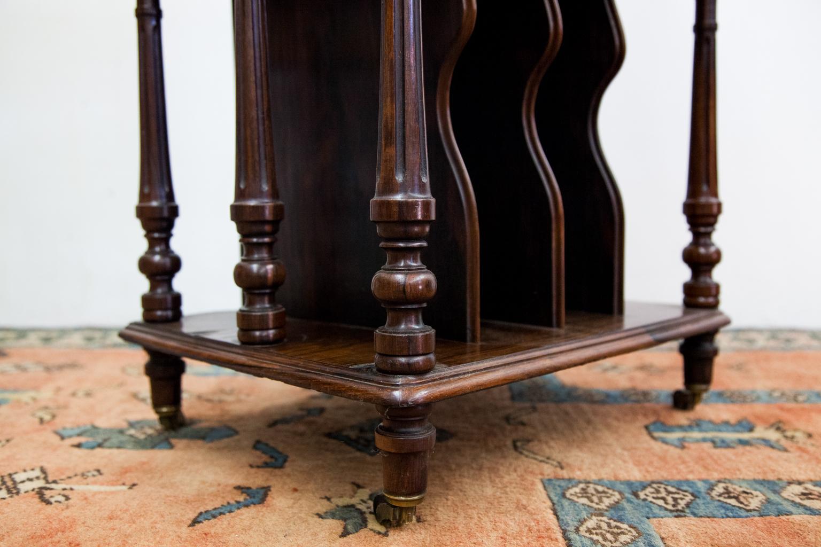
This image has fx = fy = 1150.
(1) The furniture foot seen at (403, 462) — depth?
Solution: Measured from the camera, the furniture foot seen at (403, 462) is 37.3 in away.
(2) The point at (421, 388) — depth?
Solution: Measured from the camera, the point at (421, 388) is 36.2 in away.
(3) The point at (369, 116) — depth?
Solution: Measured from the camera, the point at (369, 116) is 43.7 in away.
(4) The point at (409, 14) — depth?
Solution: Measured from the camera, the point at (409, 14) is 36.0 in away.
